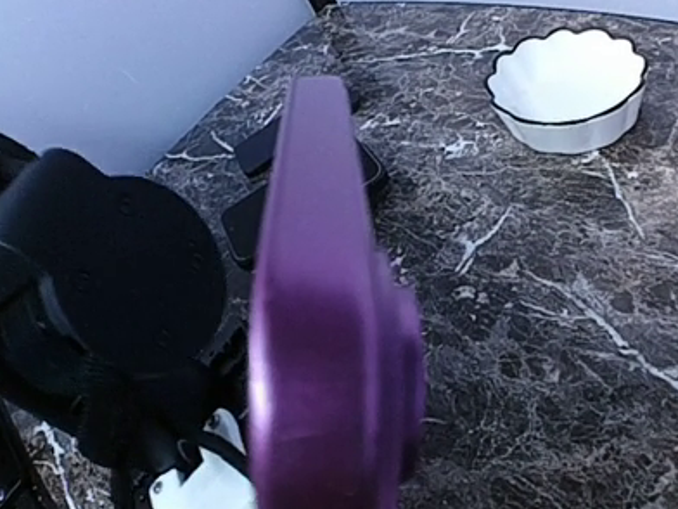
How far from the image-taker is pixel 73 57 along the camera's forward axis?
2.212ft

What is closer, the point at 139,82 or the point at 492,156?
the point at 492,156

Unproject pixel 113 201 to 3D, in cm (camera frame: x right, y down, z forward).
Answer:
(-6.1, -1.5, 15.4)

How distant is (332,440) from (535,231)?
406mm

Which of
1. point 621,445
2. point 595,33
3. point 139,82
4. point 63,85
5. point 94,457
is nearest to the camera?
point 94,457

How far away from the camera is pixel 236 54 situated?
2.749ft

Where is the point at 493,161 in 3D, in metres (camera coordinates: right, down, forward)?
(0.130, -0.078, 0.482)

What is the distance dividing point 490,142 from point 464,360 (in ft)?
0.698

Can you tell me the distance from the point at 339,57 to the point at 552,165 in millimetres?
361

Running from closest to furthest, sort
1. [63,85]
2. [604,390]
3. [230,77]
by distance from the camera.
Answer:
[604,390] → [63,85] → [230,77]

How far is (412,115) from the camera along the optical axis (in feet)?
1.882

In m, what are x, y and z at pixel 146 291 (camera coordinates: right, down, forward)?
(-0.052, 0.010, 0.153)

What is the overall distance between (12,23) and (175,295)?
2.090 ft

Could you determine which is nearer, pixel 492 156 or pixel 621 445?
pixel 621 445

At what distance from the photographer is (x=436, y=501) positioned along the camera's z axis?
0.319 metres

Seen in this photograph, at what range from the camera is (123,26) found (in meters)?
0.709

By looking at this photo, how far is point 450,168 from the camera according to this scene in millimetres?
500

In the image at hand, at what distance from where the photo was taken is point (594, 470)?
0.292 meters

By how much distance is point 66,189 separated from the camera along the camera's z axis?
0.144m

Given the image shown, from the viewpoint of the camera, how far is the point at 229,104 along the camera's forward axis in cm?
76.1

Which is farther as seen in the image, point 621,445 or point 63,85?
point 63,85

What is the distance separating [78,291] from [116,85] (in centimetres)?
67.2
